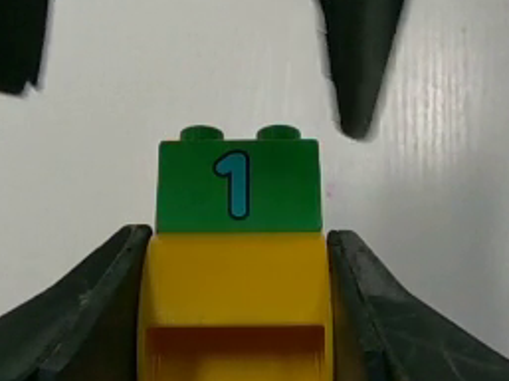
Which is safer from a crop that removes the bottom part of the photo, the green brick at (210, 187) or the yellow brick at (236, 306)?
the green brick
With image rows numbered from the top starting at zero, is the row number of the yellow brick at (236, 306) smaller than that of the green brick at (210, 187)?
no
